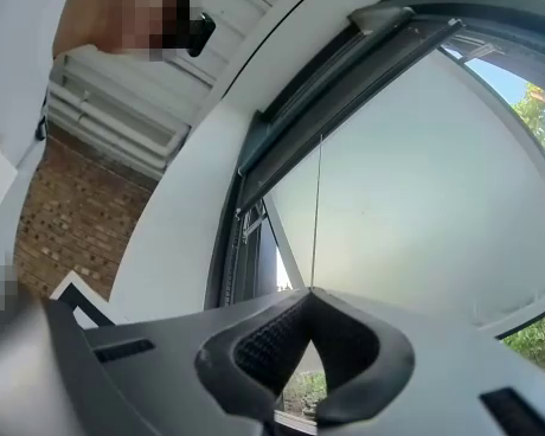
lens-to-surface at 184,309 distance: 47.5 cm
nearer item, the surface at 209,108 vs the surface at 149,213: The surface at 149,213
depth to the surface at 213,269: 55.0 cm
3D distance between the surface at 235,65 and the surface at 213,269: 132.4 cm
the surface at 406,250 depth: 37.0 cm
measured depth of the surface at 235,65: 104.2 cm
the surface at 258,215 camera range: 71.2 cm
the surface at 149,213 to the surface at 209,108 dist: 118.1 cm
